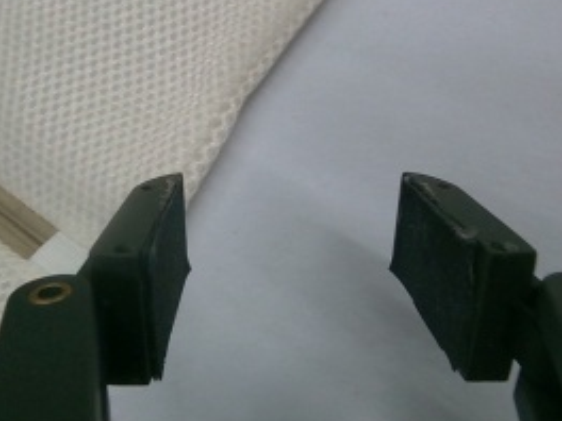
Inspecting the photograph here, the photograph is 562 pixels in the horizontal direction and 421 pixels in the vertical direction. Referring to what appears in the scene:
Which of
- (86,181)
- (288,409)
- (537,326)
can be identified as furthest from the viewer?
(86,181)

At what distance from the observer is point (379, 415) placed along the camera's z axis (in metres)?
0.115

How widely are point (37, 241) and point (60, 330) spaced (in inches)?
4.14

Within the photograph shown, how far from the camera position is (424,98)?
15.5 centimetres

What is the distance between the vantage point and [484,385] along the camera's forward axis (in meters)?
0.113

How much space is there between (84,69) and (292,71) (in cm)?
8.0

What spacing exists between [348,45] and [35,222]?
0.129 meters

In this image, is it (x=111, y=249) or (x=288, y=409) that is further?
(x=288, y=409)

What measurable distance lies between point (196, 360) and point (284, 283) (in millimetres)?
33

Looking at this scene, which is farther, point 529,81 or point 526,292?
point 529,81

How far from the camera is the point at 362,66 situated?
0.544 feet

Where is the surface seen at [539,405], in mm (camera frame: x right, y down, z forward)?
(37, 28, 68)

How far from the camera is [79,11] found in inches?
7.08

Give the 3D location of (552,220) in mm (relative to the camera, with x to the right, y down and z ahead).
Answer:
(74, 3, 128)

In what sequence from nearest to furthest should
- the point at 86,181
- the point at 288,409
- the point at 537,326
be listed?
1. the point at 537,326
2. the point at 288,409
3. the point at 86,181

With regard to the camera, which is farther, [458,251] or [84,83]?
[84,83]

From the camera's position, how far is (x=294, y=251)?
0.457 feet

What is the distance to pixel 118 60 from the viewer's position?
17.2 centimetres

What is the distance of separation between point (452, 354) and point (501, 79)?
0.344 feet

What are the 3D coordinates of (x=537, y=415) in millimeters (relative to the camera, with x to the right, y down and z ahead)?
(37, 30, 68)

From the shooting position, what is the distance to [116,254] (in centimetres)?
7.0

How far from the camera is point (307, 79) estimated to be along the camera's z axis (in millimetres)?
168

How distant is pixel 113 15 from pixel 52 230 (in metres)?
0.088
